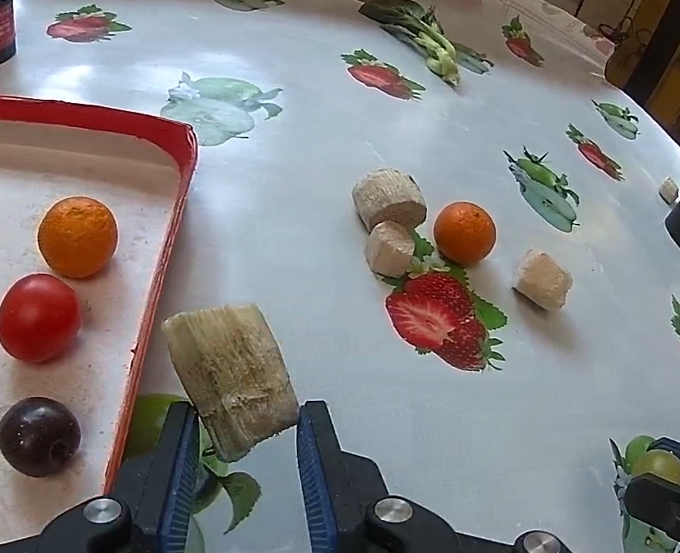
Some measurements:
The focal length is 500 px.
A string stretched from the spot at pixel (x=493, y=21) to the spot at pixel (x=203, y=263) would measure 636 millimeters.
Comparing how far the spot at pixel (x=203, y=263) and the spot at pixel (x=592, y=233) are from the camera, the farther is the spot at pixel (x=592, y=233).
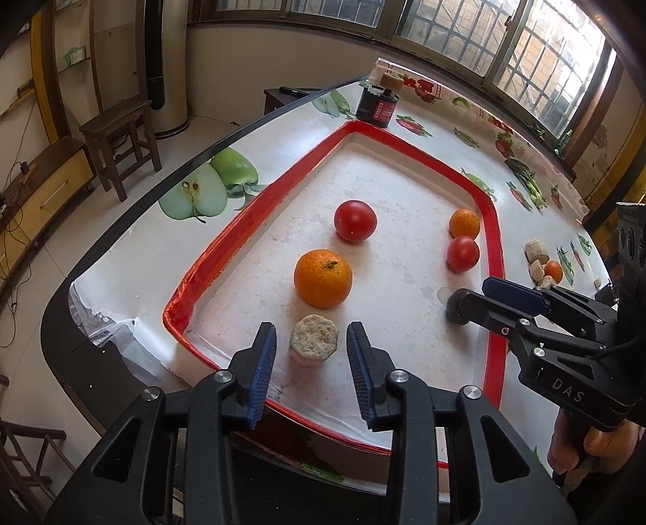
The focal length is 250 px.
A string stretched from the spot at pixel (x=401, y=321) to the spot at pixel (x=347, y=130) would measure 224 millimeters.
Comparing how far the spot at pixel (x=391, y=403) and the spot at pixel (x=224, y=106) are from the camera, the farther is the spot at pixel (x=224, y=106).
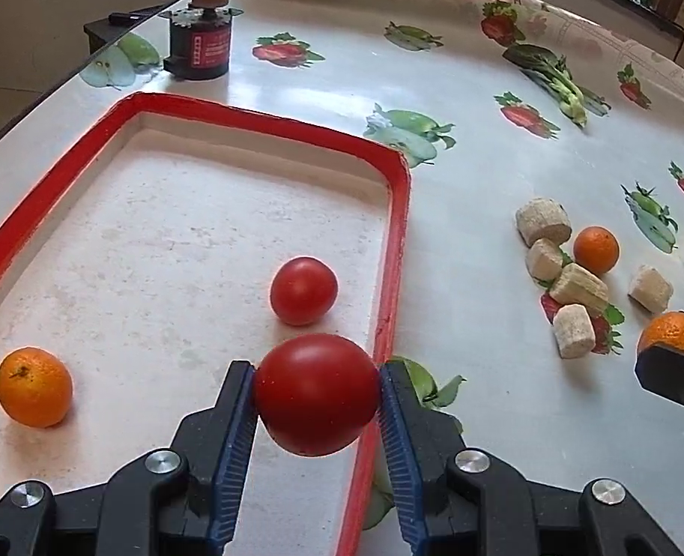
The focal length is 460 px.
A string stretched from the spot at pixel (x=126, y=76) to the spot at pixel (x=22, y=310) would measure 248 millimeters.
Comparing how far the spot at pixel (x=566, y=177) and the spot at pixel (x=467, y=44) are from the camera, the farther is the spot at pixel (x=467, y=44).
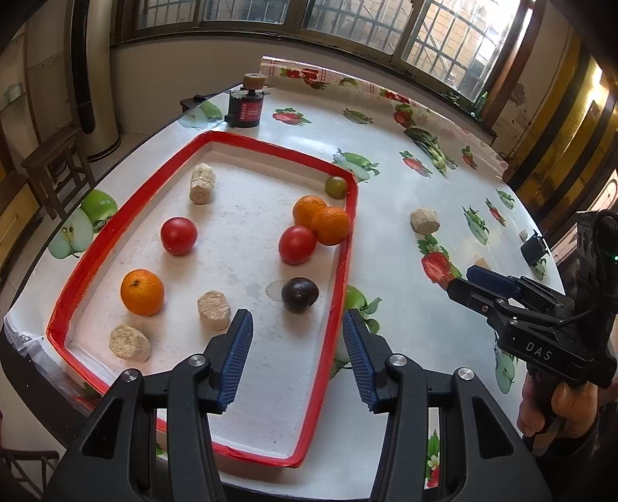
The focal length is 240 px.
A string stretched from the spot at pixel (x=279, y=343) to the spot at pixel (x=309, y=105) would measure 515 millimeters.
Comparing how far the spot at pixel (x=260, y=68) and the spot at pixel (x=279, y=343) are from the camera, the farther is the spot at pixel (x=260, y=68).
